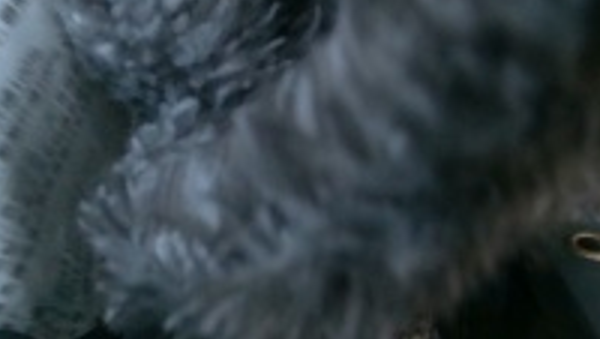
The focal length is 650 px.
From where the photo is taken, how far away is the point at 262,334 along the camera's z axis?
6.3 centimetres

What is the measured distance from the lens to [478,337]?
8.1 centimetres

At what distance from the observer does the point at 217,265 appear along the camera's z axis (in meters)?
0.06

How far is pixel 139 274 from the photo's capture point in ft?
0.22
